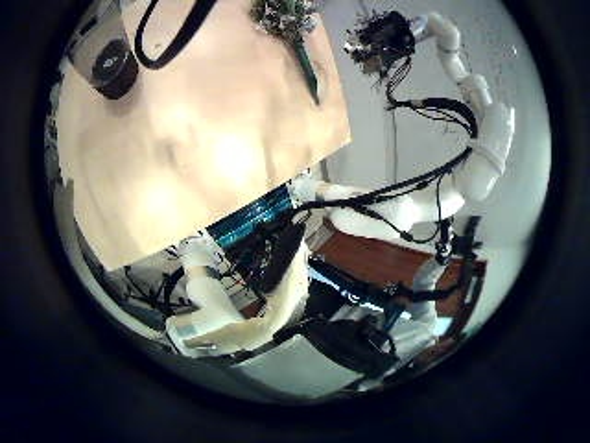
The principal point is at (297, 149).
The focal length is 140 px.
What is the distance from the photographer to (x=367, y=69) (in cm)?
34.9

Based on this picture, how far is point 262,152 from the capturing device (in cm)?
41.7

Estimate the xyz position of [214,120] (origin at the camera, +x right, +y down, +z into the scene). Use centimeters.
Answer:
(-21.1, -7.5, 32.2)

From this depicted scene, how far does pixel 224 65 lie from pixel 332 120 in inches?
19.44

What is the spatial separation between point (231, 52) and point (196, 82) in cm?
13.6

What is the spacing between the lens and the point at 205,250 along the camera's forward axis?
313 millimetres

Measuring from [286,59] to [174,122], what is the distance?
41.3 centimetres

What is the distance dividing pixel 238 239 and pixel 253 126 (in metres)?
0.396

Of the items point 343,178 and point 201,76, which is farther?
point 343,178

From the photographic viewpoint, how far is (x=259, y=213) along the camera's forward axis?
0.469m

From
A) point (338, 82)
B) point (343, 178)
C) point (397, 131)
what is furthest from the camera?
point (343, 178)

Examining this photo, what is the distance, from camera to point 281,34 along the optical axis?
42.5 cm

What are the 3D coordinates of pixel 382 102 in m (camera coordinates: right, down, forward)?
(0.638, -0.355, 0.910)

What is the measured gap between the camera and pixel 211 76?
0.303 meters

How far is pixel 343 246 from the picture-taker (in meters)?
1.396

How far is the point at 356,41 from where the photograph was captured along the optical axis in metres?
0.319

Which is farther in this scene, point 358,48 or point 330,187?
point 330,187

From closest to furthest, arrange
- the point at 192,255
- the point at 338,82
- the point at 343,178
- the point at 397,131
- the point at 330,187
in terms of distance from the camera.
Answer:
the point at 192,255, the point at 330,187, the point at 338,82, the point at 397,131, the point at 343,178

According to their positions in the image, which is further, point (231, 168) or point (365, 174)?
point (365, 174)

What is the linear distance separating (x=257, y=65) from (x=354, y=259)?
182.4 centimetres

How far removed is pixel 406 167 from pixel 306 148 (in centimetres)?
92.4

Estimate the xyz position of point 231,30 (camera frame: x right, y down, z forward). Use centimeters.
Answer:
(-20.1, -36.6, 31.4)

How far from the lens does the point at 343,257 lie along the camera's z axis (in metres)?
1.259
